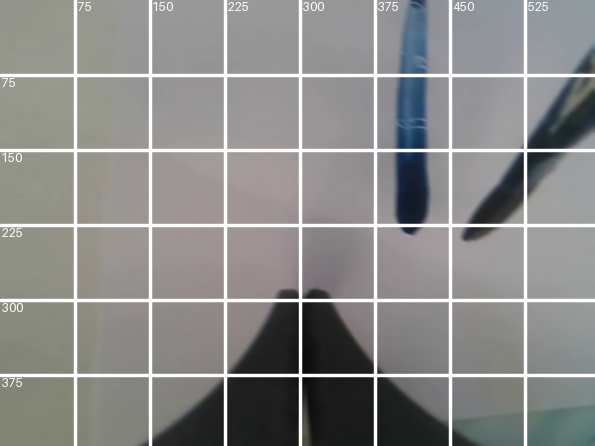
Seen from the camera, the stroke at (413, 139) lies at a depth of 16.9 centimetres.
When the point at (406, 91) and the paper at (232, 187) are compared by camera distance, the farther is the point at (406, 91).
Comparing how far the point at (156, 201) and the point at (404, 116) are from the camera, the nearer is the point at (156, 201).
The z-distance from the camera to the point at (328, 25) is 18.0 centimetres.
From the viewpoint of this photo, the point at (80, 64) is 15.6 centimetres away.
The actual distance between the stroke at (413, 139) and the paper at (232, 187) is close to 6.9 centimetres.
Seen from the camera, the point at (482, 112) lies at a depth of 18.0 centimetres.
